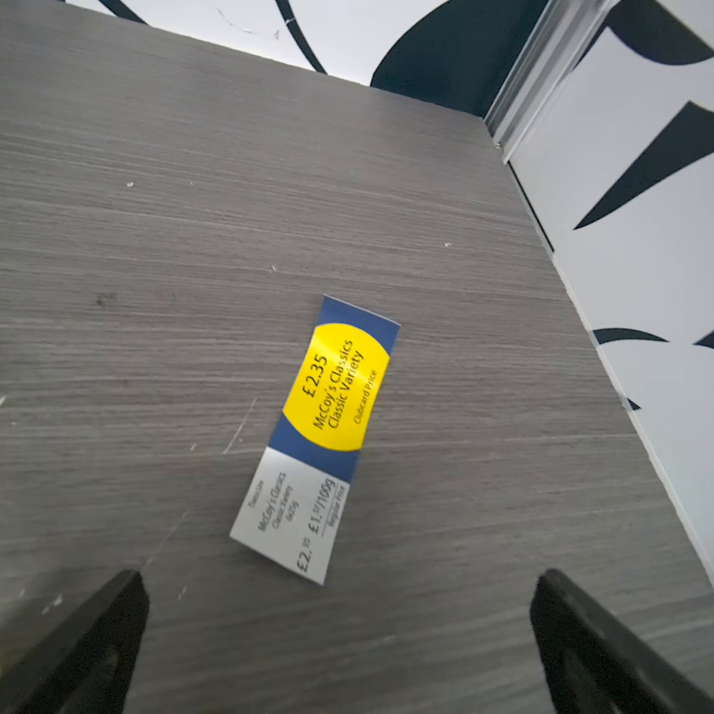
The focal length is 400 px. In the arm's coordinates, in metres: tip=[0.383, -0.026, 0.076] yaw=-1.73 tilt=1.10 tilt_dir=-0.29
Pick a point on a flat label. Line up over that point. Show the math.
Flat label: pixel (317, 435)
Going straight down, the gripper lands at: (306, 615)
Offset right in the image ≈ 0.000 m
Offset up in the image ≈ 0.064 m
Image right, in the arm's axes = (cos(yaw), sin(yaw)) = (cos(-1.73), sin(-1.73)) = (-0.159, -0.987)
Image up, in the arm's axes = (-sin(yaw), cos(yaw)) = (0.987, -0.159)
Move = offset right × image right + offset up × image up = 0.000 × (-0.159, -0.987) + 0.064 × (0.987, -0.159) = (0.063, -0.010) m
New position = tip + move = (0.383, -0.026) + (0.063, -0.010) = (0.446, -0.036) m
Length of the move = √(0.063² + (-0.010)²) = 0.064 m
Lined up before the move (within 0.02 m)? 0.064 ≥ 0.02, so no
